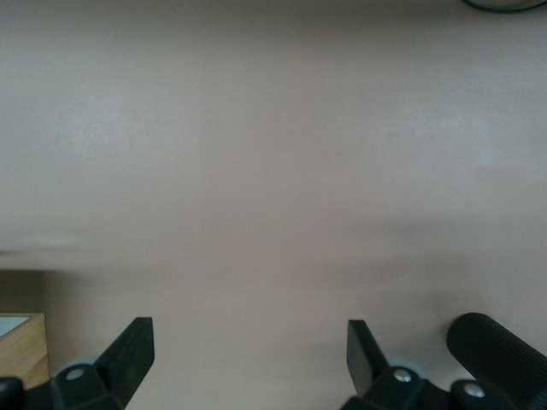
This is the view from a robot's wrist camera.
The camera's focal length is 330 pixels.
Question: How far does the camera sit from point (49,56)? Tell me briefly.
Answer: 502 millimetres or so.

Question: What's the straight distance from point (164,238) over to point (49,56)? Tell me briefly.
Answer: Roughly 330 millimetres.

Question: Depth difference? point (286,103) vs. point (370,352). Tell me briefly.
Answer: My estimate is 402 millimetres.

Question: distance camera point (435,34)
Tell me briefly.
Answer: 511 millimetres, roughly.

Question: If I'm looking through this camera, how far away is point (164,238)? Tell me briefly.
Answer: Close to 544 millimetres.

